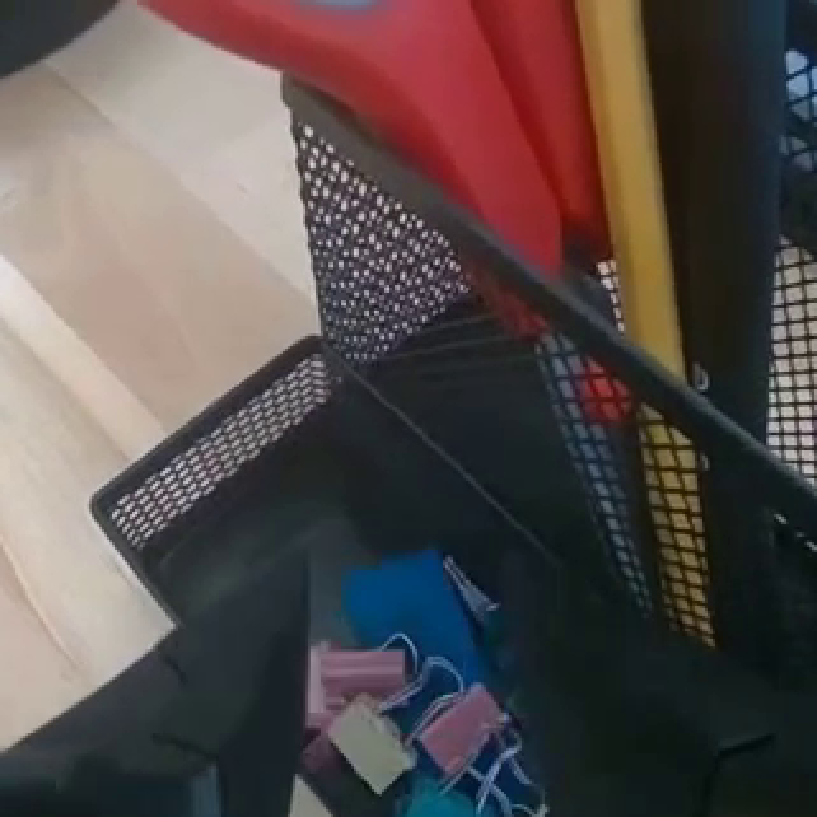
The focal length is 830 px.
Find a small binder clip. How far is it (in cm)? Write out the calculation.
Pixel: (461, 726)
Endpoints: (433, 756), (494, 703)
Size in the image = sqrt((494 - 433)^2 + (756 - 703)^2) = 81 px
True size: about 1.5 cm
Depth = focal length * true size / size in the image = 830 * 1.5 / 81 = 15.4 cm
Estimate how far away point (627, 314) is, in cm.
11.4
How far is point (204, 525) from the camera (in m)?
0.175
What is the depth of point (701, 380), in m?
0.118
